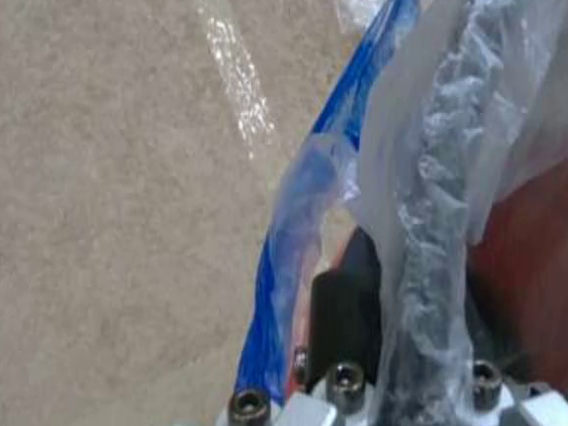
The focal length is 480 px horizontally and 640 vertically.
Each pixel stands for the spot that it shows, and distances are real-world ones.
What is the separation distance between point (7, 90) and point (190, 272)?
22.3cm

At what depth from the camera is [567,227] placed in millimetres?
180

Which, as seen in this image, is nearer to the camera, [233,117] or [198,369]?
[198,369]

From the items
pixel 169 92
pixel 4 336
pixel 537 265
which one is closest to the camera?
pixel 537 265

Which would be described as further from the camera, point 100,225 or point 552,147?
point 100,225

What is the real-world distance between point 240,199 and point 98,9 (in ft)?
0.741

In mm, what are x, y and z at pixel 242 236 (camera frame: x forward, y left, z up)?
(501, 39, -19)

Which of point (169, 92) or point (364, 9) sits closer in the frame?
point (169, 92)

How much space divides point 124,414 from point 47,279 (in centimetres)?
11.4

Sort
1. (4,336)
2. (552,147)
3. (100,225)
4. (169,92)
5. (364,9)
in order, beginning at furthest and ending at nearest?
(364,9)
(169,92)
(100,225)
(4,336)
(552,147)

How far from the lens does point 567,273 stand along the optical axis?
0.183 meters

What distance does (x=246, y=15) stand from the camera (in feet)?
1.996

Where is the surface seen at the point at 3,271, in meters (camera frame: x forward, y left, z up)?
(0.445, 0.240, -0.040)

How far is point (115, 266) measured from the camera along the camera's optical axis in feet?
1.527

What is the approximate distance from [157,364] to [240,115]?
22.4 cm

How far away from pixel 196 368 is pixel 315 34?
345mm

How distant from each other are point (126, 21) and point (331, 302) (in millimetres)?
518

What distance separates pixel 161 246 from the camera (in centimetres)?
48.1

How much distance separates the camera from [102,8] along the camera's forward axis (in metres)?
0.568

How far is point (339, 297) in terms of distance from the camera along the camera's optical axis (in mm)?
115

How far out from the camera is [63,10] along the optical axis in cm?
55.7

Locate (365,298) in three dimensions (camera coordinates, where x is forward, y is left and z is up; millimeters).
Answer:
(114, -20, -15)

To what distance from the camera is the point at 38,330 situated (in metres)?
0.433
